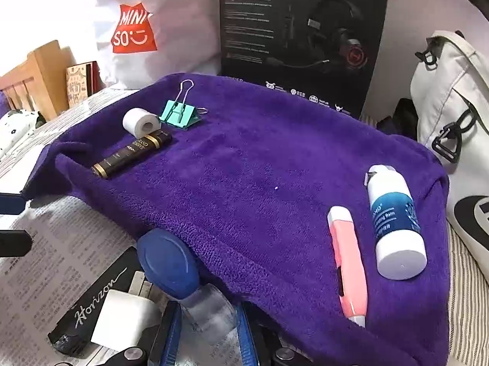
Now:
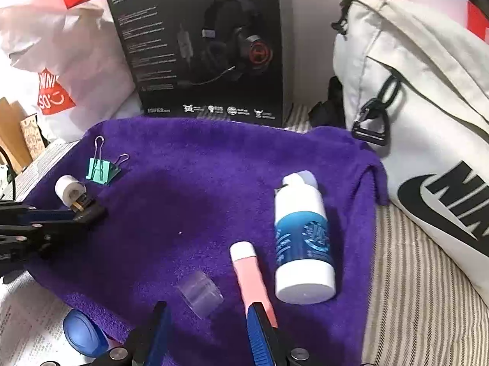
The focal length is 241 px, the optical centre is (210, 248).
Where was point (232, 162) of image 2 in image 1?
[318, 142]
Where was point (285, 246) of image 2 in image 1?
[389, 217]
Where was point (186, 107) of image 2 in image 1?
[267, 84]
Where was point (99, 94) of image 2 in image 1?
[183, 47]
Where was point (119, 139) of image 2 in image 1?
[199, 92]
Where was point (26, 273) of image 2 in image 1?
[68, 197]
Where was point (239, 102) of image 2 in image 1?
[322, 94]
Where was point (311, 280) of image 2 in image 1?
[416, 249]
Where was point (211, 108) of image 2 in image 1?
[293, 92]
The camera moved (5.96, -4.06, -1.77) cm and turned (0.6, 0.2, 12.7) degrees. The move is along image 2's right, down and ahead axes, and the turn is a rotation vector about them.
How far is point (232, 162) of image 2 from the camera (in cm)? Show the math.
Same point in image 1: (318, 142)
Lens distortion: too large to triangulate
Depth: about 22.3 cm
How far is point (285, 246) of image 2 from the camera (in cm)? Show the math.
Same point in image 1: (389, 217)
Lens distortion: too large to triangulate
Depth: about 13.6 cm
